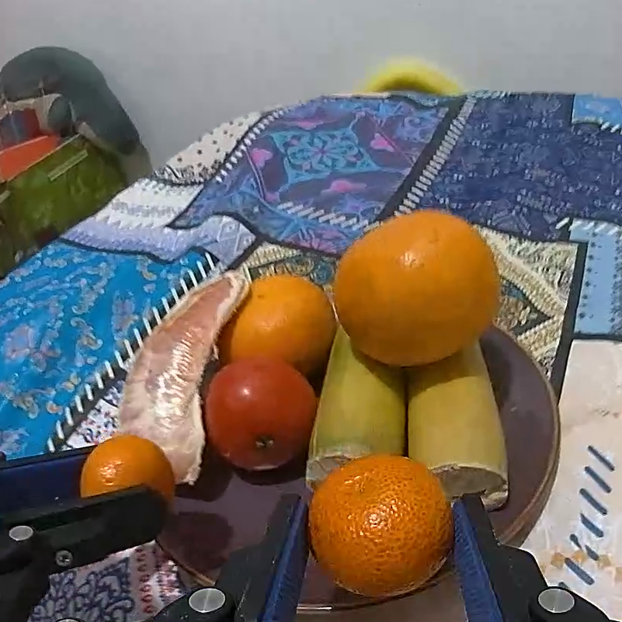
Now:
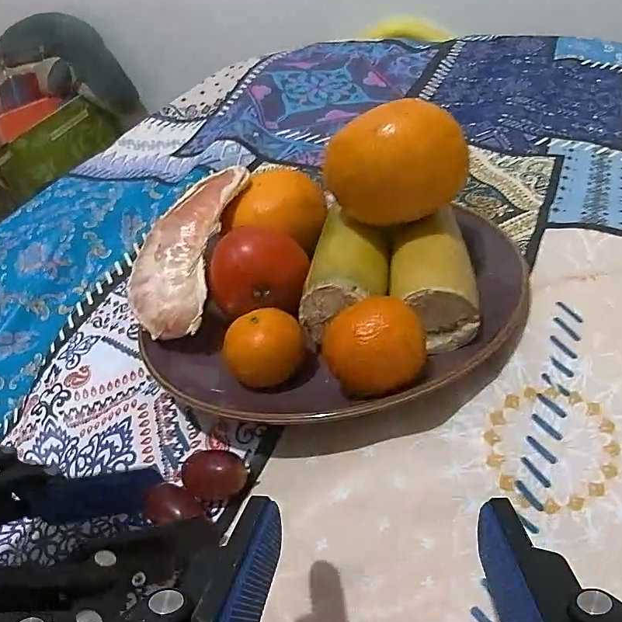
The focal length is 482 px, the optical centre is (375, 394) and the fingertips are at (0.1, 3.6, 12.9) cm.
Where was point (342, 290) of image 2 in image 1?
[357, 456]
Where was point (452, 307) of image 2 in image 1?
[479, 479]
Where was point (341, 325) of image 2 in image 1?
[350, 513]
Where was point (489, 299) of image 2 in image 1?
[516, 449]
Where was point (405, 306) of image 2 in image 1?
[426, 477]
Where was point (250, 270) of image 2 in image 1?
[251, 416]
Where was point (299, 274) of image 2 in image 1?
[305, 418]
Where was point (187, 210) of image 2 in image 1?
[180, 329]
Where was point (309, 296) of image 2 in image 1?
[317, 461]
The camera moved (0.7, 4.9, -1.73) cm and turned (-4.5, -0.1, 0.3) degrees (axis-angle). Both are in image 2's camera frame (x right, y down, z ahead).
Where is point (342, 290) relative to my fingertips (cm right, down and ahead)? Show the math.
In image 1: (357, 456)
Lens distortion: small
Without the rotation = (357, 456) rotated by (4.5, 0.1, -0.3) degrees = (358, 418)
Shift in y = 418 - 290 = 128 px
Pixels from centre = 418 - 394 = 24 px
Depth = (focal length * move down - pixels from centre * move ahead) / shift = (482 * 4.9 - 24 * (-1.73)) / 128 = (2361.8 - (-41.52)) / 128 = 2403.32 / 128 = 18.8 cm
Right of the camera = (x - centre x) * depth / focal length = (342 - 375) * 18.8 / 482 = -1.3 cm
Down from the camera = (y - centre y) * depth / focal length = (290 - 394) * 18.8 / 482 = -4.1 cm
Offset = (right, down, depth) - fingertips = (-1.3, -4.1, 18.8) - (0.1, 3.6, 12.9) = (-1.4, -7.7, 5.9) cm
If I closed now, would that point be between the fingertips? no
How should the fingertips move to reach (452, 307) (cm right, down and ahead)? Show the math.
In image 1: (479, 479)
Lens distortion: small
Without the rotation = (479, 479) rotated by (4.5, 0.1, -0.3) degrees = (479, 440)
Shift in y = 440 - 307 = 133 px
Pixels from centre = 440 - 394 = 46 px
Depth = (focal length * move down - pixels from centre * move ahead) / shift = (482 * 4.9 - 46 * (-1.73)) / 133 = (2361.8 - (-79.58)) / 133 = 2441.38 / 133 = 18.4 cm
Right of the camera = (x - centre x) * depth / focal length = (452 - 375) * 18.4 / 482 = 2.9 cm
Down from the camera = (y - centre y) * depth / focal length = (307 - 394) * 18.4 / 482 = -3.3 cm
Offset = (right, down, depth) - fingertips = (2.9, -3.3, 18.4) - (0.1, 3.6, 12.9) = (2.8, -6.9, 5.5) cm
If I closed now, would that point be between the fingertips? no
